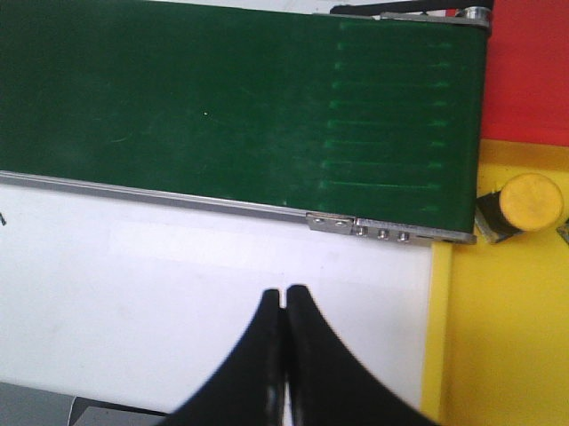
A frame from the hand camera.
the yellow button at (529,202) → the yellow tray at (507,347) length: 12.4 cm
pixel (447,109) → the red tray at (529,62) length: 13.0 cm
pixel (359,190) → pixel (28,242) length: 29.3 cm
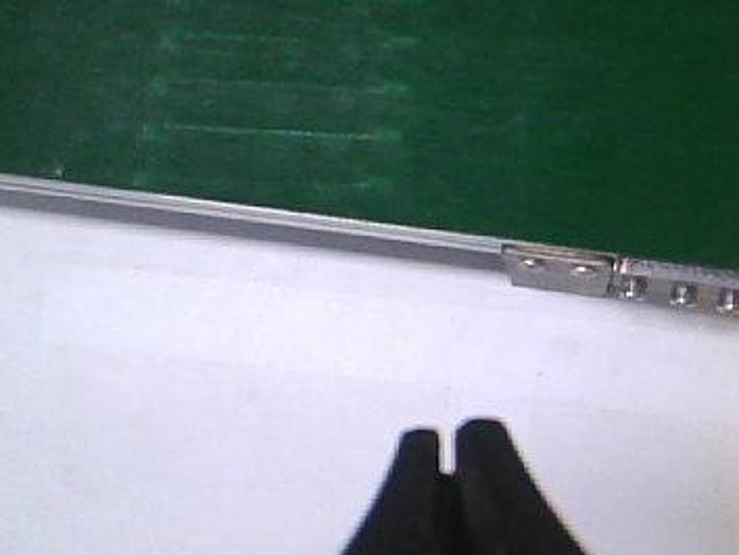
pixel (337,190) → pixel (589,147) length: 7.6 cm
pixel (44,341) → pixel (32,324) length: 0.8 cm
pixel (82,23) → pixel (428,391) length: 16.8 cm
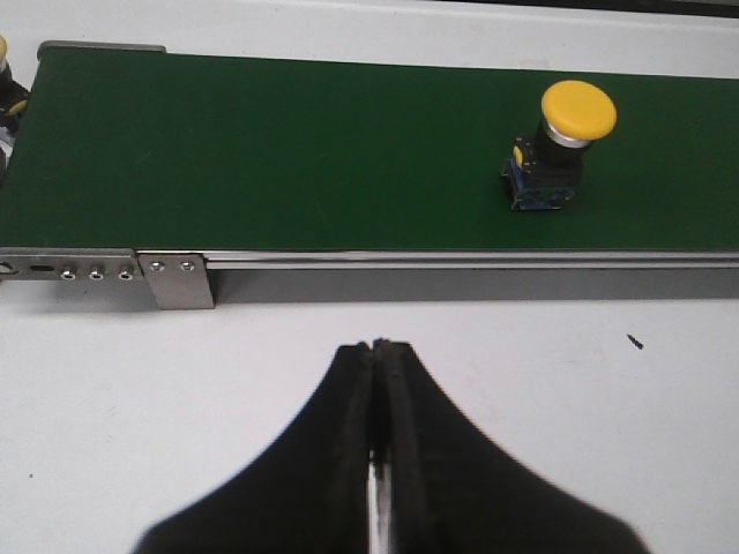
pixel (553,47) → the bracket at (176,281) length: 40.8 cm
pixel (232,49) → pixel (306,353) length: 27.8 cm
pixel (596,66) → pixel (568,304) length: 25.7 cm
